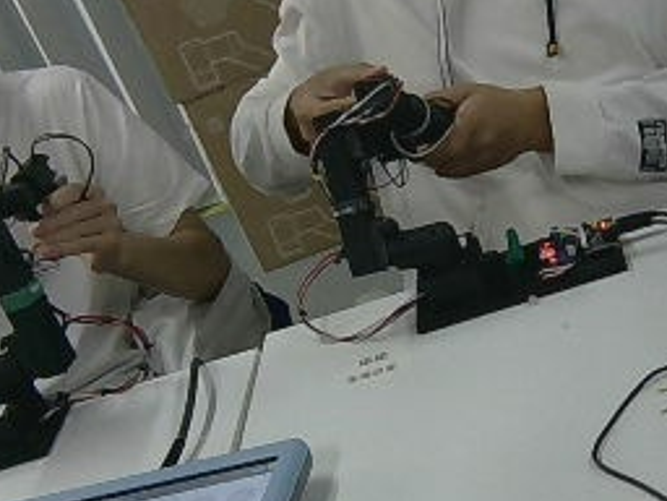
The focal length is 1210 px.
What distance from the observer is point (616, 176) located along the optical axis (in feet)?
4.15

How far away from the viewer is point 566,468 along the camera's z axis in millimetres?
845

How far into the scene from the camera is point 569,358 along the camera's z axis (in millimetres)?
960

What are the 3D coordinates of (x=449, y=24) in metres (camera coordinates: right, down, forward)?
(0.130, -0.253, 1.364)

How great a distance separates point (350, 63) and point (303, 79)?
2.51 inches

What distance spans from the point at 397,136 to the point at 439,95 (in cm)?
16.7

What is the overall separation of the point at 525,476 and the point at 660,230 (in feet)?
1.05

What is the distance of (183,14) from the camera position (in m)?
2.85

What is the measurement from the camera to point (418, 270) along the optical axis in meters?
1.12

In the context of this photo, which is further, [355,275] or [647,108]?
[647,108]

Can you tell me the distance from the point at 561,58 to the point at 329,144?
1.164ft

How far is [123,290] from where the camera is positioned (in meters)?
1.49

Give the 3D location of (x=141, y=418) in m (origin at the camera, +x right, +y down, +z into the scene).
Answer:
(-0.172, 0.154, 1.143)

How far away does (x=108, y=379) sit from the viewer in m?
1.30

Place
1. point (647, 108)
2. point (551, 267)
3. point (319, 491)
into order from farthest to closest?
point (647, 108), point (551, 267), point (319, 491)

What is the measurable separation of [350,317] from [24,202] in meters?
0.34

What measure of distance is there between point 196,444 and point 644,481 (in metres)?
0.42

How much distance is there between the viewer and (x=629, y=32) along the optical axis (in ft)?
4.29

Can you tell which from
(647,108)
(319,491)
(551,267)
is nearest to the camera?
(319,491)

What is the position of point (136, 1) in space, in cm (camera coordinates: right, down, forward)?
(-43.3, -55.8, 284.1)

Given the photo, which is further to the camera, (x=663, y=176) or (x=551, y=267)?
(x=663, y=176)

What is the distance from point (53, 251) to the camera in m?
1.31
